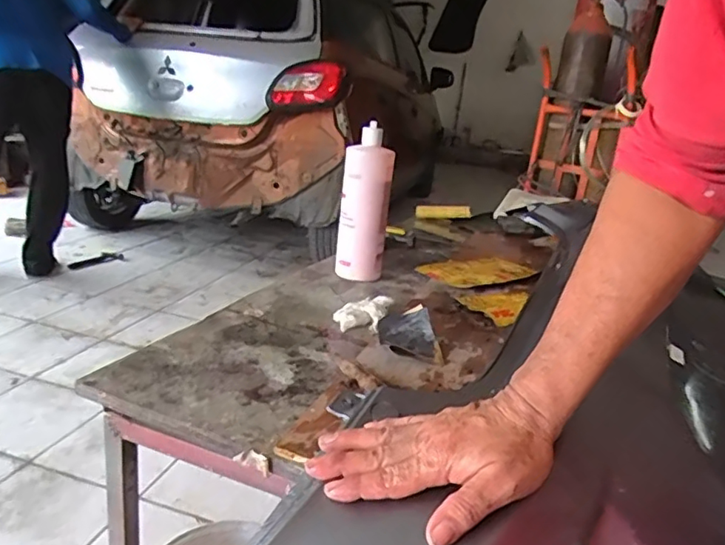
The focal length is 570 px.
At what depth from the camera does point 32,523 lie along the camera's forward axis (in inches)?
45.70

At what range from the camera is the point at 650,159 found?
413 mm

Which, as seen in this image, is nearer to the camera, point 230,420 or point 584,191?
point 230,420

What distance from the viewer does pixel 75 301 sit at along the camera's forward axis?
215.8cm

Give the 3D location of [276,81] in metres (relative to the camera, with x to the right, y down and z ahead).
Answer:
(-0.358, -0.795, 2.362)

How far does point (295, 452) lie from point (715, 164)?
396mm

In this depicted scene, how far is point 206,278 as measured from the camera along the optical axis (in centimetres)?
251.6

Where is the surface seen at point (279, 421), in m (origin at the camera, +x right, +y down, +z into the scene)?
(-0.081, 0.144, 0.550)

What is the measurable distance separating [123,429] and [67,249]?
7.624ft

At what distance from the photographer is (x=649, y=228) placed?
0.413 meters

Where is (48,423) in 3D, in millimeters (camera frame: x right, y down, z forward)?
(-794, 383, 1437)

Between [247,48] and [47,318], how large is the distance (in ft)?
4.352

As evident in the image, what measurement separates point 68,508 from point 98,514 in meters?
0.067

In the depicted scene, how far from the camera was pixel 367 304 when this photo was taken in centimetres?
80.2

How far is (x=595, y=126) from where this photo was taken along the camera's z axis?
2532 millimetres

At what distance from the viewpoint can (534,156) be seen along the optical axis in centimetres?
273.4

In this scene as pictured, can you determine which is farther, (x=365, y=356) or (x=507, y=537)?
(x=365, y=356)

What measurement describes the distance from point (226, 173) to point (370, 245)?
173.9 cm

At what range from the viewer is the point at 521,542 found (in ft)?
1.239

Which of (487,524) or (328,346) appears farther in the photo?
(328,346)

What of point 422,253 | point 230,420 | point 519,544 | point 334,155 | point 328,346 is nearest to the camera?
point 519,544

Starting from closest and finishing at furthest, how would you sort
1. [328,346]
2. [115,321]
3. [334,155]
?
[328,346], [115,321], [334,155]

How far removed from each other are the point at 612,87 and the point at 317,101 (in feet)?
4.455
